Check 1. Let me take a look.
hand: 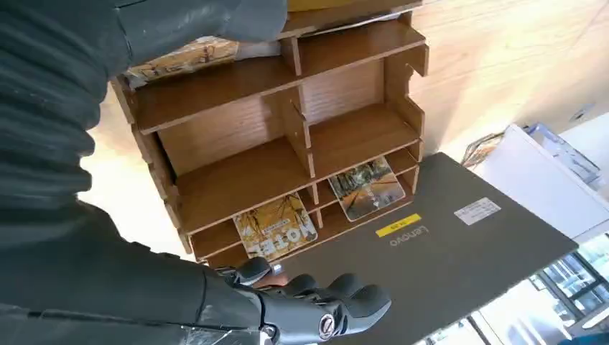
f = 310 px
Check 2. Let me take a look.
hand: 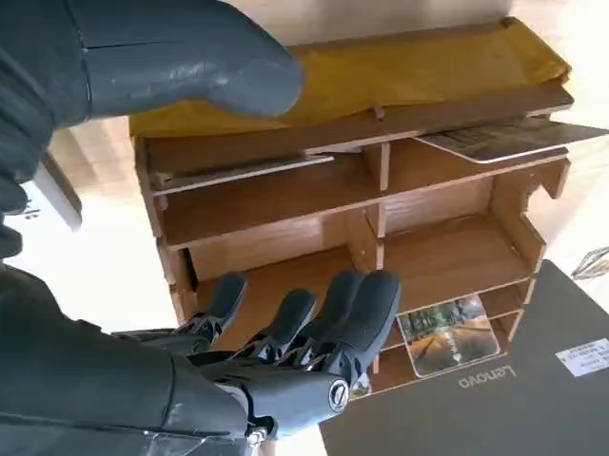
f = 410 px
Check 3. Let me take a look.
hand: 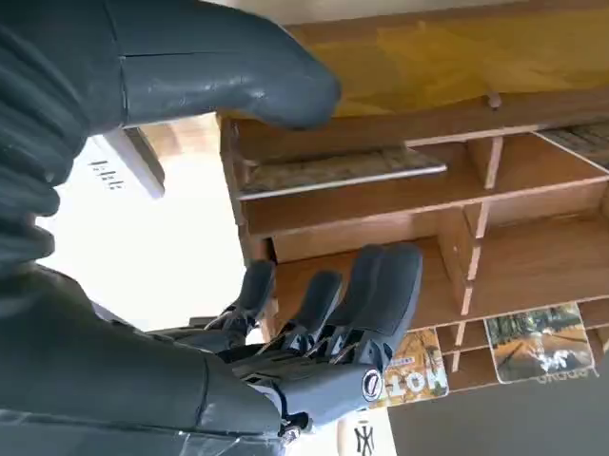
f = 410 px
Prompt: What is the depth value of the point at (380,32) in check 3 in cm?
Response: 16.9 cm

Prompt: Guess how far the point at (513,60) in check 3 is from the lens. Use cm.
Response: 15.4 cm

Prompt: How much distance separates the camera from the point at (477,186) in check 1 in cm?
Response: 46.4 cm

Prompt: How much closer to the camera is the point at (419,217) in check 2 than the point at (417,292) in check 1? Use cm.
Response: 10.6 cm

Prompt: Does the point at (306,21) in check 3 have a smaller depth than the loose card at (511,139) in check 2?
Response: No

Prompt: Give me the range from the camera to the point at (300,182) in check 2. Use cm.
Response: 18.9 cm

